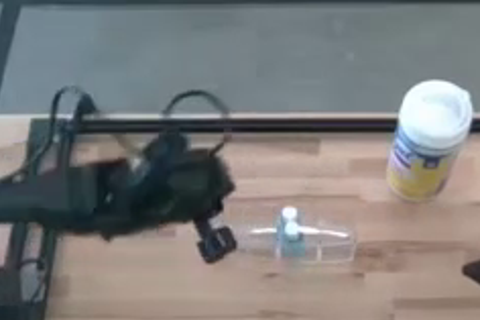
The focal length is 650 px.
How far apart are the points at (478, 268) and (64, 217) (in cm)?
50.6
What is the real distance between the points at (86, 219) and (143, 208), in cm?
6.4
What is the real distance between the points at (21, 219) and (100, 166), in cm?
10.6
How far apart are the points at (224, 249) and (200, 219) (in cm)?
5.6
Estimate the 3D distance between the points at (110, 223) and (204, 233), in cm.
14.4
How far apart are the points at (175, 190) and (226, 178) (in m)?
0.11
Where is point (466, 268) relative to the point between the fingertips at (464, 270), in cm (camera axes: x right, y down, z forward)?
0.2, -0.3, -0.1
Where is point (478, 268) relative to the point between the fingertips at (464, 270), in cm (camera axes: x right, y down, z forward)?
2.0, -0.2, 0.5
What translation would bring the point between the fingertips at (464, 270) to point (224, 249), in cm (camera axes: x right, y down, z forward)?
-30.5, -2.5, 1.2
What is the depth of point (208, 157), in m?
0.80
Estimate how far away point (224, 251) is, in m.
0.84
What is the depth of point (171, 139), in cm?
85.6
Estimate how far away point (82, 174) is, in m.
0.74
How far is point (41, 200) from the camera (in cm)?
71.2
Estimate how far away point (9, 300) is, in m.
0.91
